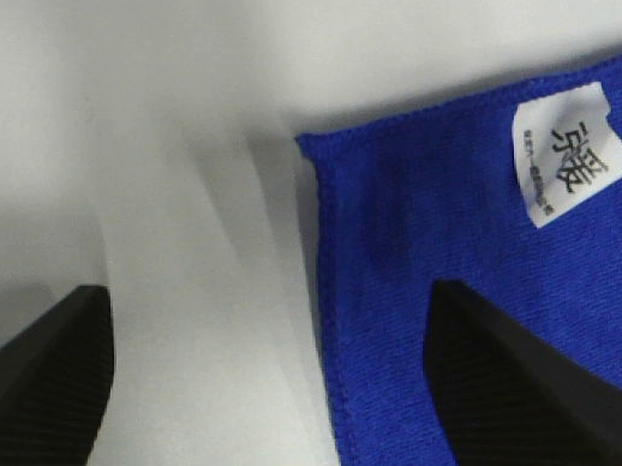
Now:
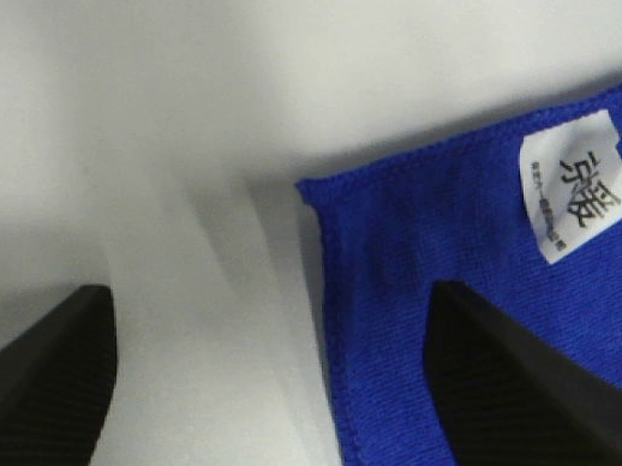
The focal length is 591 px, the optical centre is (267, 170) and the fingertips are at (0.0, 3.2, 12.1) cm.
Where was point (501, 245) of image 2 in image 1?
[491, 210]
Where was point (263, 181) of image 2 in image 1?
[263, 136]
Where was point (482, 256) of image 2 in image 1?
[472, 220]
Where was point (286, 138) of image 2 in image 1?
[285, 96]
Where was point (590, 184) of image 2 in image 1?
[579, 151]
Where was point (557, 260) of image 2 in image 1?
[545, 224]
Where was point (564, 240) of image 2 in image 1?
[553, 205]
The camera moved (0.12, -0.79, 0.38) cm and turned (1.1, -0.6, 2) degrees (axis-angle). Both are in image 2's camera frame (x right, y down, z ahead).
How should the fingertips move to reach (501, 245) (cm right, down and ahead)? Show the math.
Match in image 1: (491, 210)
Lens distortion: small
Without the rotation = (491, 210) rotated by (-1.1, 0.6, -2) degrees = (500, 214)
Parallax in y = 214 - 245 = -31 px
Pixels from centre = 214 - 170 = 44 px
Depth = (focal length * move down - pixels from centre * move ahead) / parallax = (591 * (-0.79) - 44 * 0.38) / (-31) = (-466.89 - 16.72) / (-31) = -483.61 / (-31) = 15.6 cm
Right of the camera = (x - centre x) * depth / focal length = (501 - 267) * 15.6 / 591 = 6.2 cm
Down from the camera = (y - centre y) * depth / focal length = (245 - 170) * 15.6 / 591 = 2.0 cm
From the fingertips = (right, down, depth) - fingertips = (6.2, 2.0, 15.6) - (0.0, 3.2, 12.1) = (6.2, -1.2, 3.5) cm
Would the fingertips close on that exact spot? no
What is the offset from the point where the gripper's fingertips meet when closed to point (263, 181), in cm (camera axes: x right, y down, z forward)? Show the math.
Match in image 1: (263, 136)
Lens distortion: small
Without the rotation = (263, 136) rotated by (-1.1, 0.6, -2) degrees = (268, 147)
Parallax in y = 147 - 181 = -34 px
Pixels from centre = 147 - 170 = -23 px
Depth = (focal length * move down - pixels from centre * move ahead) / parallax = (591 * (-0.79) - (-23) * 0.38) / (-34) = (-466.89 - (-8.74)) / (-34) = -458.15 / (-34) = 13.5 cm
Right of the camera = (x - centre x) * depth / focal length = (263 - 267) * 13.5 / 591 = -0.1 cm
Down from the camera = (y - centre y) * depth / focal length = (181 - 170) * 13.5 / 591 = 0.3 cm
From the fingertips = (right, down, depth) - fingertips = (-0.1, 0.3, 13.5) - (0.0, 3.2, 12.1) = (-0.1, -2.9, 1.4) cm
Would the fingertips close on that exact spot? no
